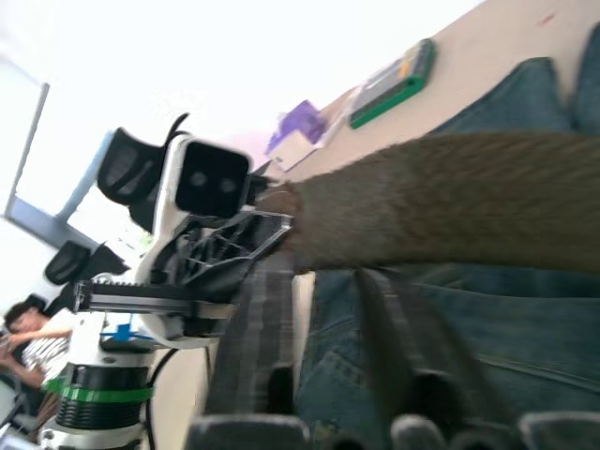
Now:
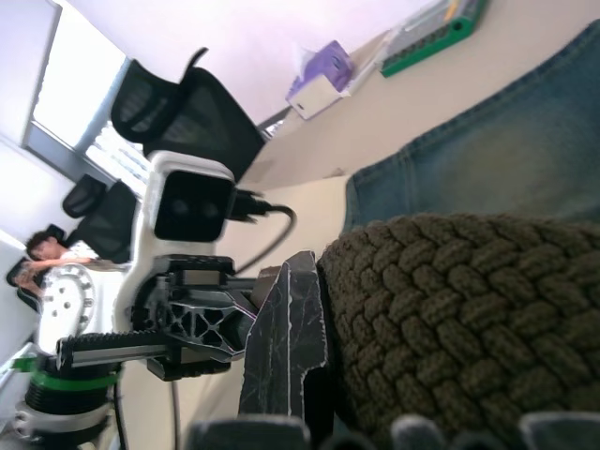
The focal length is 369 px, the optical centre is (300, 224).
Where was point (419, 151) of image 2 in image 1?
hidden
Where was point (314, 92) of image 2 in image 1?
[291, 145]
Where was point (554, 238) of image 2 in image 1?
on the gripper
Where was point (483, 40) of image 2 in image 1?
[433, 93]
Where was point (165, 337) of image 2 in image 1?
moved
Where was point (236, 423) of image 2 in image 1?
on the gripper
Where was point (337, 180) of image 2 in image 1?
hidden
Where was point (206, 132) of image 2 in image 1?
hidden
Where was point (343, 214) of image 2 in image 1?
hidden
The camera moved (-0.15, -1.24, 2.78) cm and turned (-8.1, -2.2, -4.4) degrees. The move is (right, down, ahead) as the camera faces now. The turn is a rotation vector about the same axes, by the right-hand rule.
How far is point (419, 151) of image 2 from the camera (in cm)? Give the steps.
Same point in image 1: hidden, so can't triangulate
Depth by eye ≈ 34.9 cm
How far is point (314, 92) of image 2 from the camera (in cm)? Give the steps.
Same point in image 1: (291, 145)
Lens distortion: small
Without the rotation = (291, 145) rotated by (8.1, 2.2, 4.4) degrees = (314, 88)
Parallax in y = 88 - 92 = -4 px, too small to triangulate
Depth by eye ≈ 64.8 cm
